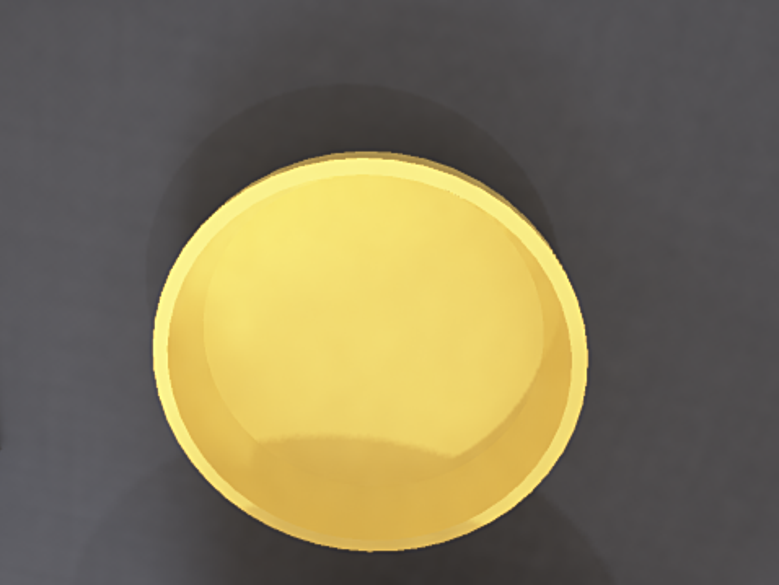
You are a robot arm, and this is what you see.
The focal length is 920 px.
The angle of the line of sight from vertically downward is 21°.
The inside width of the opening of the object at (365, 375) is 3.4 in.
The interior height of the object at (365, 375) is 0.7 in.
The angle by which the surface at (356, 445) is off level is 0°.
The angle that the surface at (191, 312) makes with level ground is 69°.
